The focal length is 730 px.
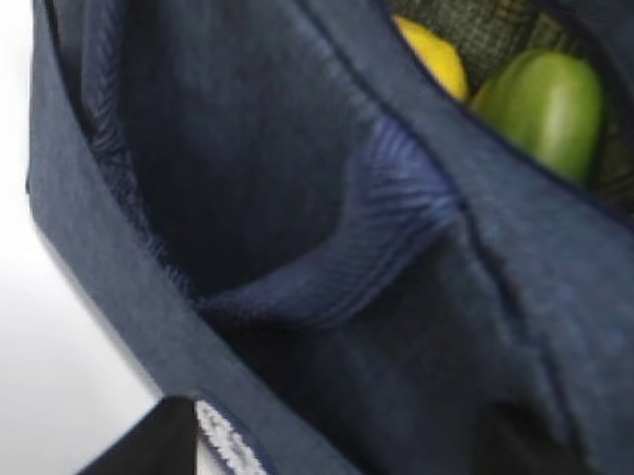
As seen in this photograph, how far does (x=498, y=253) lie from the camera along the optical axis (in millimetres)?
107

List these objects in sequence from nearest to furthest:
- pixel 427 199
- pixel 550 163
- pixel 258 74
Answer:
1. pixel 427 199
2. pixel 258 74
3. pixel 550 163

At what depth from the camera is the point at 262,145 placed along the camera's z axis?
15.3cm

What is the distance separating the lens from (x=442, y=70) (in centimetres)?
22.3

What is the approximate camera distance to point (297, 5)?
0.124 metres

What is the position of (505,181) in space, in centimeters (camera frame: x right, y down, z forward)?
(3.0, -0.9, 11.5)

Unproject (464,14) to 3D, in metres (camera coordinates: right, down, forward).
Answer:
(0.050, -0.076, 0.249)

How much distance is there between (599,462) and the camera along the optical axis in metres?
0.107

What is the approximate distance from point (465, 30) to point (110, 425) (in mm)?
197

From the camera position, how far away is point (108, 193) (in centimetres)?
19.5

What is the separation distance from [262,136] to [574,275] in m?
0.070

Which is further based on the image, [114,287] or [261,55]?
[114,287]

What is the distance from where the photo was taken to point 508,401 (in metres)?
0.114

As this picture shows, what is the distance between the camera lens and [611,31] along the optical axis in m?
0.192

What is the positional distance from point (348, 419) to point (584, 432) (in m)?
0.067

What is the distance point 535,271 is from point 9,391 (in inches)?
9.60

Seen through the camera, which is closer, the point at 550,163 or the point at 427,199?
the point at 427,199

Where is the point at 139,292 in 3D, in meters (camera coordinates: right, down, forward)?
(-0.052, 0.016, 0.216)

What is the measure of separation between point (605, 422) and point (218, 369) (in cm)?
10.4

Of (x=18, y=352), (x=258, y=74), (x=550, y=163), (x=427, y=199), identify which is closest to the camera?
(x=427, y=199)

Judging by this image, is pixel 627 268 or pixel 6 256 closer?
pixel 627 268

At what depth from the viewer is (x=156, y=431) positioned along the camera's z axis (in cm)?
10.1

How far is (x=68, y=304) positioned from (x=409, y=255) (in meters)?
0.228
